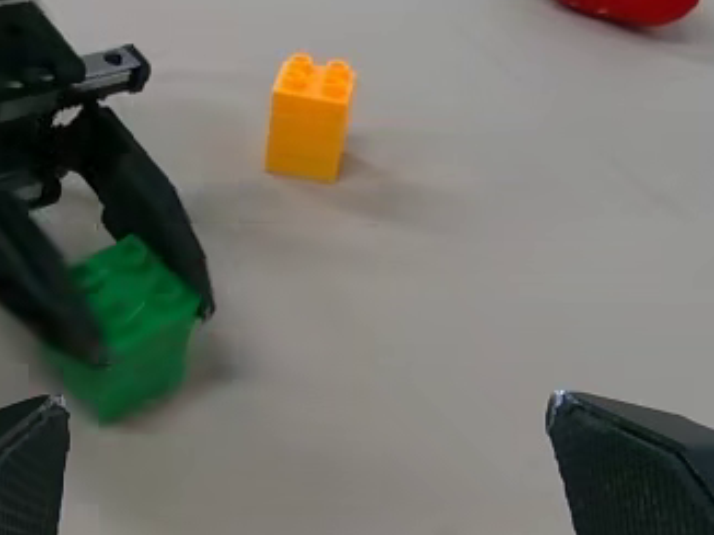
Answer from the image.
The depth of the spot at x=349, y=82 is 36.0cm.
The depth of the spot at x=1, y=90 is 23.1cm.
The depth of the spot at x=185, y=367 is 26.3cm.
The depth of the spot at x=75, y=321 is 21.8cm.
